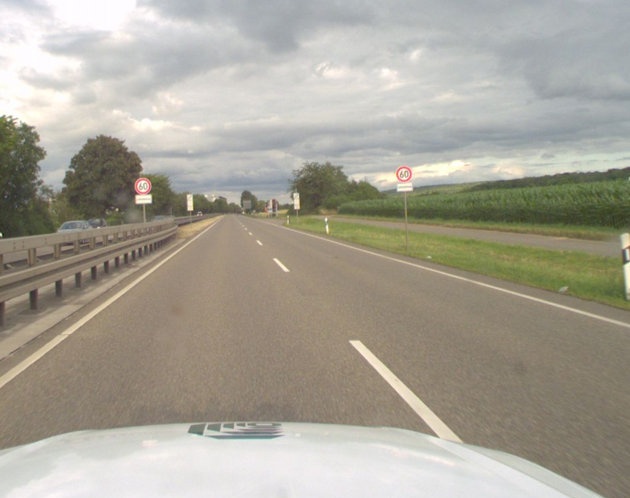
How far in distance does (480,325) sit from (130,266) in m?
11.0

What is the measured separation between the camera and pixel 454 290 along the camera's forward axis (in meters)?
11.0

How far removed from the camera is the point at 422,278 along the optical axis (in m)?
12.9

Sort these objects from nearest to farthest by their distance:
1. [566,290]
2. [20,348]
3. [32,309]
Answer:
[20,348], [32,309], [566,290]

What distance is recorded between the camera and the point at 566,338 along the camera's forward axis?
7.05 metres

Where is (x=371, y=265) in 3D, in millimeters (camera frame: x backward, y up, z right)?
(-15970, -408, 1387)

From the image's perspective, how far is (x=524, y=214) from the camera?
30719 mm

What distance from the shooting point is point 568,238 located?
24451 mm

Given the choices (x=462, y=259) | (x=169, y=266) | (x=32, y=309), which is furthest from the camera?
(x=462, y=259)

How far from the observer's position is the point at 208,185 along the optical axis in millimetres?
59203

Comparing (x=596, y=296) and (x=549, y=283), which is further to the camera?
(x=549, y=283)

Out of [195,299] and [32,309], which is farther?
[195,299]

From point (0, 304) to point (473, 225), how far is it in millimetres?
30056

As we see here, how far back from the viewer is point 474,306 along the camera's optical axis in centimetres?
925

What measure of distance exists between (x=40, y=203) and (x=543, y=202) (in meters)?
44.4

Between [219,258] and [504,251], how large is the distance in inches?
382

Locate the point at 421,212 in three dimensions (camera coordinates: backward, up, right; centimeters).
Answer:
(-4649, 288, 789)

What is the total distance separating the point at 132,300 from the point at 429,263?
9.15 meters

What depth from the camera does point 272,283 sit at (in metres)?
12.0

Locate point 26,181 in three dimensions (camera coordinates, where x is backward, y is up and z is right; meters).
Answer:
(-44.09, 5.49, -24.16)

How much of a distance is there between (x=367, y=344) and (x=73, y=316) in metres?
4.33

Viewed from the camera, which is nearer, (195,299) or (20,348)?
(20,348)

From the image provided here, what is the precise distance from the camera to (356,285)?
11704 millimetres
